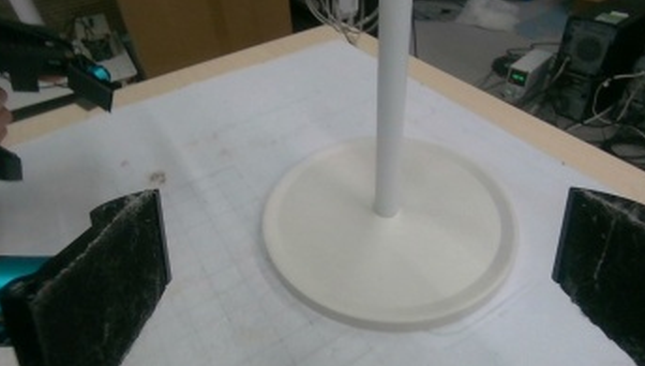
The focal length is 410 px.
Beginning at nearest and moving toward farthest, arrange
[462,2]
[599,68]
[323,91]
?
[323,91], [599,68], [462,2]

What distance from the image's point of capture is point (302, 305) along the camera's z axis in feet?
0.961

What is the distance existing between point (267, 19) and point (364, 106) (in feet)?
5.381

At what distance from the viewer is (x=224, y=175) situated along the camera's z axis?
0.408 m

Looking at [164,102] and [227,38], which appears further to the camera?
[227,38]

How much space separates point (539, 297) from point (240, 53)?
1.858 feet

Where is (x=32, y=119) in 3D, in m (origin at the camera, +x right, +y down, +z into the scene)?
(-0.403, -0.089, 0.559)

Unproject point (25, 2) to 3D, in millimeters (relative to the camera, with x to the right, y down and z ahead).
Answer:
(-1280, -775, 1731)

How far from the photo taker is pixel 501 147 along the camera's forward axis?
1.351 feet

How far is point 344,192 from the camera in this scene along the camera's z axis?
36.4 cm

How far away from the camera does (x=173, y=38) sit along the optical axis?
178.0 cm

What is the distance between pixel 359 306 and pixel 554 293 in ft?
0.453

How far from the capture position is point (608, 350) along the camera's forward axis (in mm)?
254

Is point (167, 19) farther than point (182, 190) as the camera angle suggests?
Yes

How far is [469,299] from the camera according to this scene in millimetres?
273

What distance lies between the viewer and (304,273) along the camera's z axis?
0.301m

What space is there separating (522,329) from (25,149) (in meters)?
0.540
